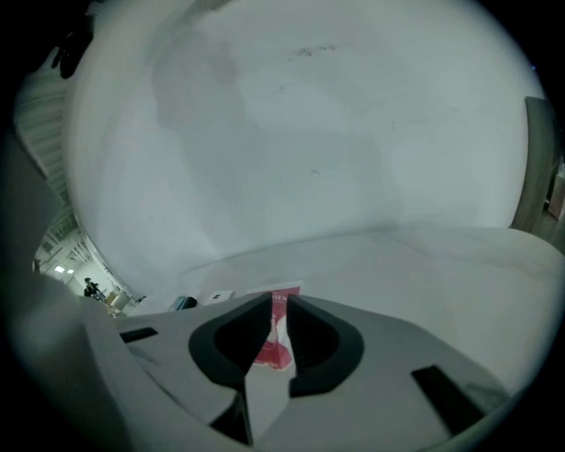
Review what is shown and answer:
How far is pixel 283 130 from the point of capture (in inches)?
7.07

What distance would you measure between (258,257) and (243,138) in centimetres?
23.7

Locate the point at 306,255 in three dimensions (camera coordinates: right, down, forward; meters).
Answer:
(0.045, 0.054, 0.237)

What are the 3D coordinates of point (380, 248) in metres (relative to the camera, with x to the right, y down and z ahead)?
(0.152, 0.035, 0.179)

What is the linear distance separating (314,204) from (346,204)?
5.7 centimetres

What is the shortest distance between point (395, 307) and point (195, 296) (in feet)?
1.201

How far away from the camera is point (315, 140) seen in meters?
0.180

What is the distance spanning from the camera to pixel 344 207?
0.224m

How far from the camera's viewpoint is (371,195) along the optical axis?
202mm

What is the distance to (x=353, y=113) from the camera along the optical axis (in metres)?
0.147

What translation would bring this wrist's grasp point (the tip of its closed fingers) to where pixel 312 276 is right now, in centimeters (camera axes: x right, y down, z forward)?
(5.3, 2.5, 8.7)

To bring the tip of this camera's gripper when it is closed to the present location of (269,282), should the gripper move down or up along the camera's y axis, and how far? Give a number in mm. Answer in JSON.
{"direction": "down", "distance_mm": 44}

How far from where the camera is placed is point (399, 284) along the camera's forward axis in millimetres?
122

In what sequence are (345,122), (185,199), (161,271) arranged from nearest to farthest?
(345,122) → (185,199) → (161,271)

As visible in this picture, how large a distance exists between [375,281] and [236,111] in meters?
0.324

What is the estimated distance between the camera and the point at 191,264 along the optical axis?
39.2 cm

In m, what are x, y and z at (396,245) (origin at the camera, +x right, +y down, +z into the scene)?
(0.176, 0.031, 0.166)

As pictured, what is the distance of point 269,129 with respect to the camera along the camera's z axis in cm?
18.2

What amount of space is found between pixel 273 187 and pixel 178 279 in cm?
43.3

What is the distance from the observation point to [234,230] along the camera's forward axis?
0.970ft

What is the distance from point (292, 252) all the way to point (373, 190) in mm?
188

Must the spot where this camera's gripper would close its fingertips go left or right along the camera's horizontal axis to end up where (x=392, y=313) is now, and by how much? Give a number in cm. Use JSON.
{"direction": "right", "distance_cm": 12.5}

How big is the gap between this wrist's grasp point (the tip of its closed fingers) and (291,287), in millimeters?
96

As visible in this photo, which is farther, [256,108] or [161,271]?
[161,271]

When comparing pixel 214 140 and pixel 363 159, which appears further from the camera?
pixel 214 140

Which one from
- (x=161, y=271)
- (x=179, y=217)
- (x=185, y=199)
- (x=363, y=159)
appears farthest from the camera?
(x=161, y=271)
